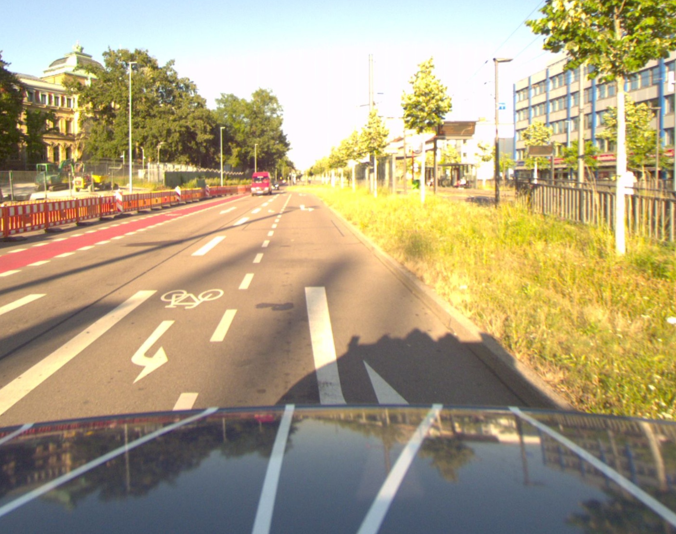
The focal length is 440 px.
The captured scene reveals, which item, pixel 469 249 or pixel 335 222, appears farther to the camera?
pixel 335 222

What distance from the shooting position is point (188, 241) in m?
11.9

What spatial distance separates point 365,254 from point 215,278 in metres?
3.41

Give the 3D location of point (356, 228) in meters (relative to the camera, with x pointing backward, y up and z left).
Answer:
(-13.24, 1.20, -0.50)

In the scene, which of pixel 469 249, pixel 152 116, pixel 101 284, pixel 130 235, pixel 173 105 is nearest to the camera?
pixel 101 284

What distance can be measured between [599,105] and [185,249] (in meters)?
60.2

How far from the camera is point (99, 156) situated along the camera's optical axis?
69328mm

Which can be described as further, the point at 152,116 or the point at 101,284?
the point at 152,116

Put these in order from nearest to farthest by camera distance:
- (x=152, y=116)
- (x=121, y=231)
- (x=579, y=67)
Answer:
(x=579, y=67) → (x=121, y=231) → (x=152, y=116)

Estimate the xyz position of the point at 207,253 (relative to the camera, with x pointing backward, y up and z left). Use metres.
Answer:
(-9.93, 0.31, 3.07)

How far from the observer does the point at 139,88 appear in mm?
59322

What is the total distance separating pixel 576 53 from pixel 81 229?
16.4 m

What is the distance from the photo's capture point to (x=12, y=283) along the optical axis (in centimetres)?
734

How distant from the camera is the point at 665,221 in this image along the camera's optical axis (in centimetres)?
756

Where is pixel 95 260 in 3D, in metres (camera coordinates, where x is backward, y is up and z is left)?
(-9.47, 0.14, 5.52)

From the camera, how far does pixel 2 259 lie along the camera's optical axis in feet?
32.1

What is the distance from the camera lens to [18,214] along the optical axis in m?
12.5

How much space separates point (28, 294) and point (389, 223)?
9864 millimetres

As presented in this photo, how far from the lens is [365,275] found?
298 inches

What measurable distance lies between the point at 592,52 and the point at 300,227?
10206 millimetres

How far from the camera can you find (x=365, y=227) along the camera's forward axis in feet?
39.3

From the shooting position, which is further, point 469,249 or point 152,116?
point 152,116

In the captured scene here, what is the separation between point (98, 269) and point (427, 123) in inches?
494
